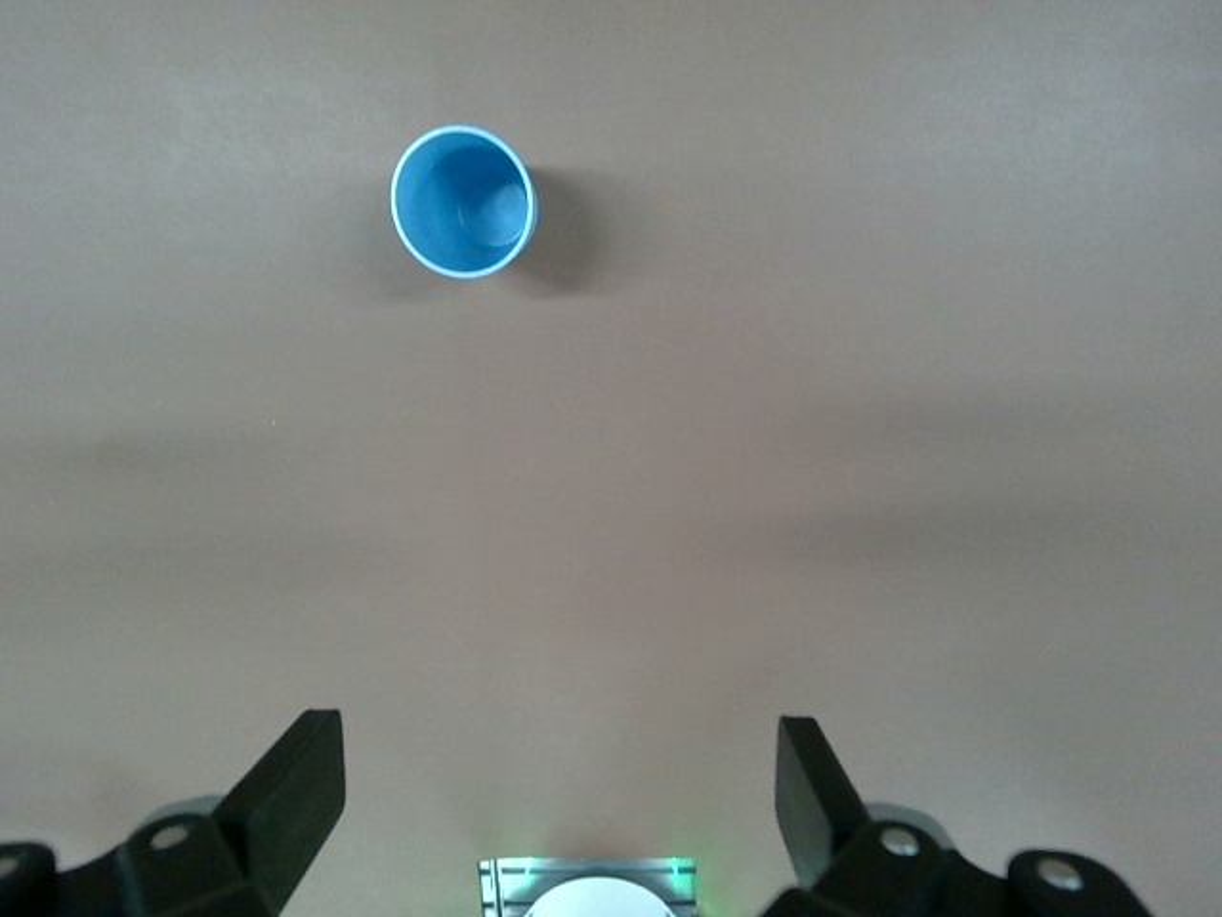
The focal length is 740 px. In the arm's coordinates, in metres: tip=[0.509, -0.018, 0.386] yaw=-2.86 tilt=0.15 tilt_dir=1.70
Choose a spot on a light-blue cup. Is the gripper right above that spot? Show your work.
Light-blue cup: pixel (464, 205)
Where the gripper would land: (607, 402)
Gap right in the picture: about -0.094 m
Gap up in the picture: about 0.137 m
Picture right, in the arm's axes = (cos(yaw), sin(yaw)) = (cos(-2.86), sin(-2.86)) = (-0.961, -0.278)
Picture up, in the arm's axes = (-sin(yaw), cos(yaw)) = (0.278, -0.961)
Move = gap right * picture right + gap up * picture up = -0.094 * (-0.961, -0.278) + 0.137 * (0.278, -0.961) = (0.128, -0.106) m
Goal = tip + move = (0.509, -0.018) + (0.128, -0.106) = (0.637, -0.124) m
Length of the move = sqrt(0.128^2 + (-0.106)^2) = 0.166 m
Lined up (within 0.02 m)? 0.166 >= 0.02, so no
